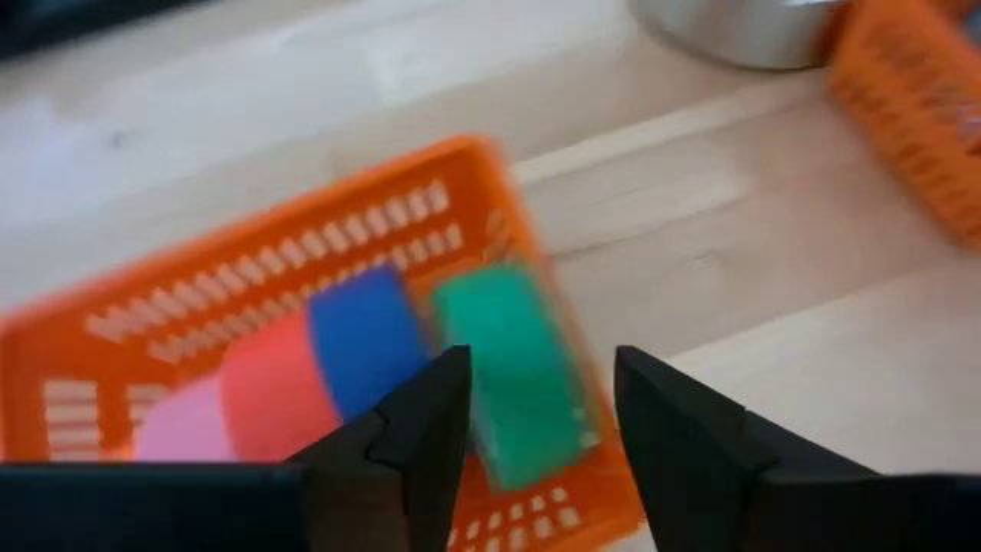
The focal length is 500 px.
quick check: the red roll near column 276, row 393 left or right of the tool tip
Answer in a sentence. The red roll near column 276, row 393 is positioned to the gripper's left.
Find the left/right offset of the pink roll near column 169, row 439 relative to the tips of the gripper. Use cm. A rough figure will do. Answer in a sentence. To be in line with the pink roll near column 169, row 439, the fingertips should slide 9 cm left.
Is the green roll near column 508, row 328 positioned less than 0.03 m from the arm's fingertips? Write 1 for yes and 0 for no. 1
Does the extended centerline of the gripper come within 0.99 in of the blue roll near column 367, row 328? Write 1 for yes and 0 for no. 0
